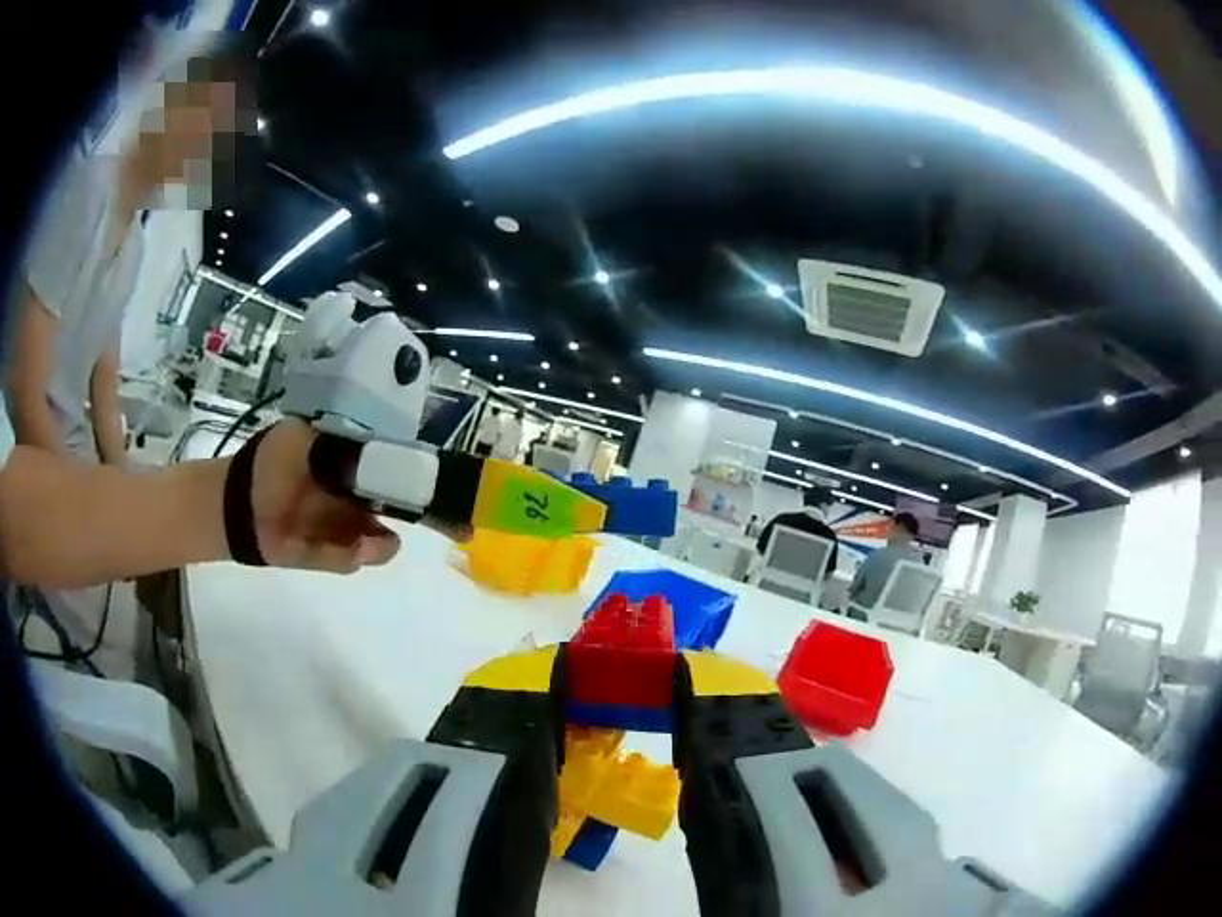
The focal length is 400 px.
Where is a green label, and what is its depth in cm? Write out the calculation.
Pixel: (531, 507)
Opposite edges: (497, 501), (573, 514)
Size in pixels = sqrt((573 - 497)^2 + (514 - 501)^2) = 77 px
Real size ≈ 2.8 cm
Distance from the camera = focal length * real size / size in pixels = 400 * 2.8 / 77 = 14.5 cm
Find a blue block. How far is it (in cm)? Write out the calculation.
Pixel: (638, 511)
Opposite edges: (620, 534), (625, 478)
Size in pixels = sqrt((625 - 620)^2 + (534 - 478)^2) = 56 px
Real size ≈ 2.2 cm
Distance from the camera = focal length * real size / size in pixels = 400 * 2.2 / 56 = 15.7 cm
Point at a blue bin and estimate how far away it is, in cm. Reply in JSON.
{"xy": [697, 619], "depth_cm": 36.8}
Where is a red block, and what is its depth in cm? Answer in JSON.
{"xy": [621, 650], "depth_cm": 11.1}
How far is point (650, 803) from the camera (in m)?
0.120
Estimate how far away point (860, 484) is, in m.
4.880
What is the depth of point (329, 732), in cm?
13.0
